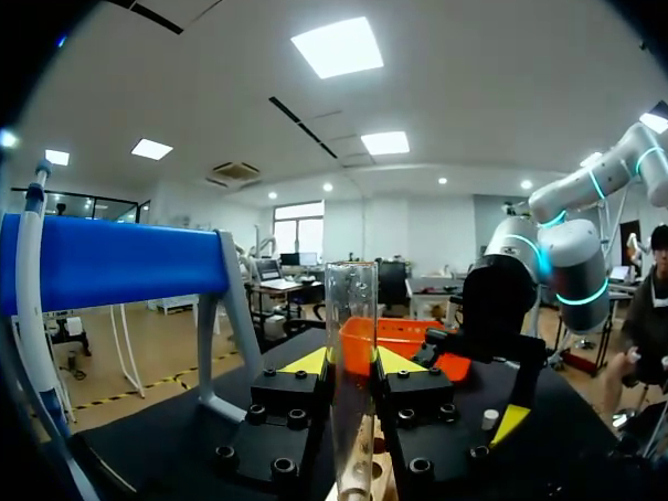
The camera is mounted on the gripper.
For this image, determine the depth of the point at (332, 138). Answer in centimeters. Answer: approximately 297 cm
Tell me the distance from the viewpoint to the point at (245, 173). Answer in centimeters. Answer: approximately 407 cm
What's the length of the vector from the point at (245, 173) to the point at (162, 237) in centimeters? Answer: approximately 443 cm
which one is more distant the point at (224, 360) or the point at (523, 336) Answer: the point at (224, 360)
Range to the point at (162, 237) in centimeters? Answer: approximately 18 cm
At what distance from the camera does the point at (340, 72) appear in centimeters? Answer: approximately 159 cm
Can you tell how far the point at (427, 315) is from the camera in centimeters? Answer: approximately 332 cm
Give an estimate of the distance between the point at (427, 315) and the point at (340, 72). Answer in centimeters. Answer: approximately 338 cm
